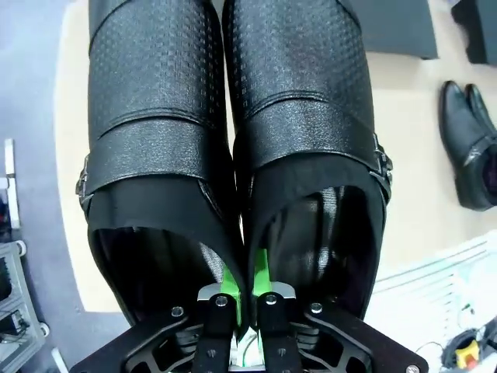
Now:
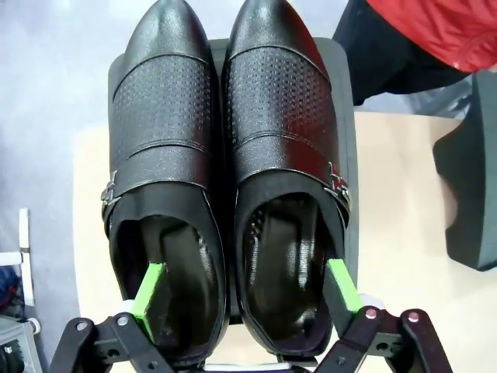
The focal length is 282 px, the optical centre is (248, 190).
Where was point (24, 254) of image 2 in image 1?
[10, 179]
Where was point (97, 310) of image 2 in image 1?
[65, 100]
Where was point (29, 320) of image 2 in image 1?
[16, 242]
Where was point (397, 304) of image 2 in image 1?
hidden
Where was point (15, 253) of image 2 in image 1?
[1, 179]
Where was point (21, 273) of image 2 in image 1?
[7, 199]
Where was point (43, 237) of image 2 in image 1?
[27, 160]
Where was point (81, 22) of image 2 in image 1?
out of view
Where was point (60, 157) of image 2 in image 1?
[41, 87]
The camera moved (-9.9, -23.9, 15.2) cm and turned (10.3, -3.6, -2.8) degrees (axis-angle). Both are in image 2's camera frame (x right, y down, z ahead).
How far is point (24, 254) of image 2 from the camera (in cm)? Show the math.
Same point in image 1: (10, 179)
Lens distortion: too large to triangulate
Depth: about 112.0 cm
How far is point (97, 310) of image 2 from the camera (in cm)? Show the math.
Same point in image 1: (65, 100)
Lens distortion: too large to triangulate
Depth: about 28.6 cm
